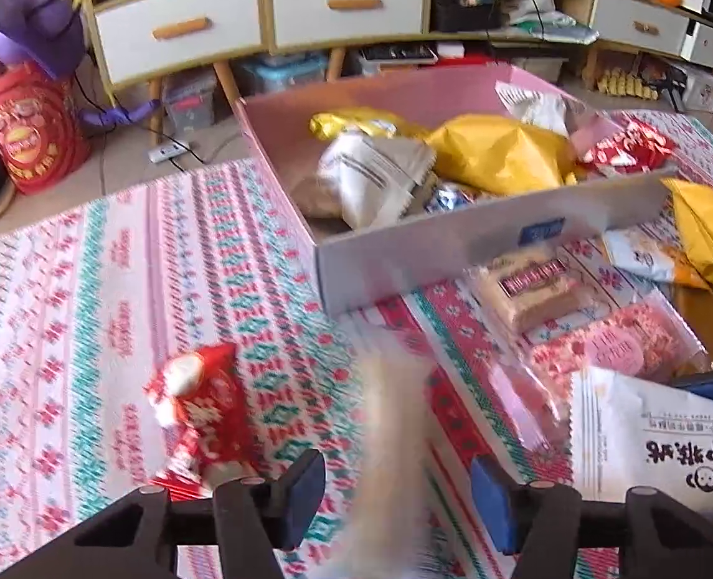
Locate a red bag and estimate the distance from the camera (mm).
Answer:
(32, 129), 900 mm

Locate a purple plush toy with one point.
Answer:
[38, 17]

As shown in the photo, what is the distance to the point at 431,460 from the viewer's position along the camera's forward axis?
17.4 centimetres

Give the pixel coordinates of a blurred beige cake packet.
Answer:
(393, 466)

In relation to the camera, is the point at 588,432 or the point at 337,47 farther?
the point at 337,47

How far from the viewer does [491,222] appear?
22.4 centimetres

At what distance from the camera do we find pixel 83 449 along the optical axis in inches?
6.95

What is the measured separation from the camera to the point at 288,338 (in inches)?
8.72

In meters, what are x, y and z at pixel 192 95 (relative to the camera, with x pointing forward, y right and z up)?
(1.036, -0.410, 0.491)

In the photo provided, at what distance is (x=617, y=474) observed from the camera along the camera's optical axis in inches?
4.45

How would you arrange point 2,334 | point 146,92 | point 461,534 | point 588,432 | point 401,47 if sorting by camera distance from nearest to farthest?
1. point 588,432
2. point 461,534
3. point 2,334
4. point 146,92
5. point 401,47

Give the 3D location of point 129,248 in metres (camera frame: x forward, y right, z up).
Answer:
(0.273, -0.145, 0.030)

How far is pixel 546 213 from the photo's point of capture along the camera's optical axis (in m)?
0.234

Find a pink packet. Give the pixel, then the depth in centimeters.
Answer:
(604, 346), 17.5 centimeters

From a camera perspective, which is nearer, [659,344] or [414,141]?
[659,344]

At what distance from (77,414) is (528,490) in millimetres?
200

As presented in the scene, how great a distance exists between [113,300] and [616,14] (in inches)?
60.22

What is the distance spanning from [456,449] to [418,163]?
0.159 m

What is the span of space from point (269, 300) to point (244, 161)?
15.1 centimetres

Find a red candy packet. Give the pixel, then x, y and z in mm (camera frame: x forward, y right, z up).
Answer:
(197,408), at (156, -58, -41)

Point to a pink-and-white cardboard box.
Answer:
[412, 247]

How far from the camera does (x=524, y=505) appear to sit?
0.309 feet

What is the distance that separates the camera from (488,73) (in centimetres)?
37.9
